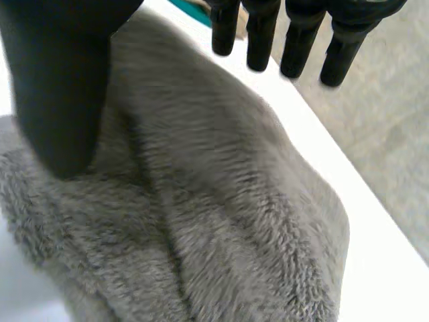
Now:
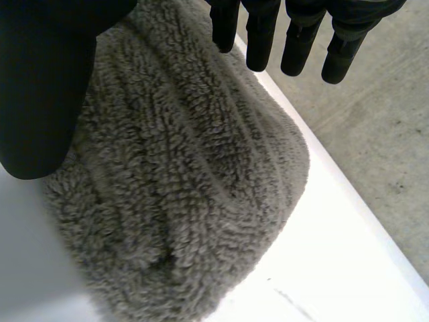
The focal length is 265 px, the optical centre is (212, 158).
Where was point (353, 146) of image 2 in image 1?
[390, 173]
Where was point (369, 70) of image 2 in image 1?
[409, 92]
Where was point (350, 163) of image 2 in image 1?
[387, 190]
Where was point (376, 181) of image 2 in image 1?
[416, 211]
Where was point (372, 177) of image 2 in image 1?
[411, 207]
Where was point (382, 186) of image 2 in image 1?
[423, 218]
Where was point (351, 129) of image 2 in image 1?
[388, 155]
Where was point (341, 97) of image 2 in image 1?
[377, 120]
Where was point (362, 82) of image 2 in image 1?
[401, 104]
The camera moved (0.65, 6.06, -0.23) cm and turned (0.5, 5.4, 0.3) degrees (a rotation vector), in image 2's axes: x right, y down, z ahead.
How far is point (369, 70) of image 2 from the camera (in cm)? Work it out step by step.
Match in image 1: (409, 92)
Lens distortion: small
Corrected for the turn = (409, 92) rotated by (-0.5, -5.4, -0.3) degrees = (372, 98)
Parallax in y = 98 - 70 = 28 px
Pixels from centre = 98 - 158 = -60 px
Depth = (focal length * move down - pixels from centre * move ahead) / parallax = (265 * 6.06 - (-60) * (-0.23)) / 28 = (1605.9 - 13.8) / 28 = 1592.1 / 28 = 56.9 cm
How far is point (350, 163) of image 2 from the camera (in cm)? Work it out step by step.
Match in image 1: (387, 190)
Lens distortion: small
Corrected for the turn = (387, 190) rotated by (-0.5, -5.4, -0.3) degrees = (353, 190)
Parallax in y = 190 - 163 = 27 px
Pixels from centre = 190 - 158 = 32 px
Depth = (focal length * move down - pixels from centre * move ahead) / parallax = (265 * 6.06 - 32 * (-0.23)) / 27 = (1605.9 - (-7.36)) / 27 = 1613.26 / 27 = 59.8 cm
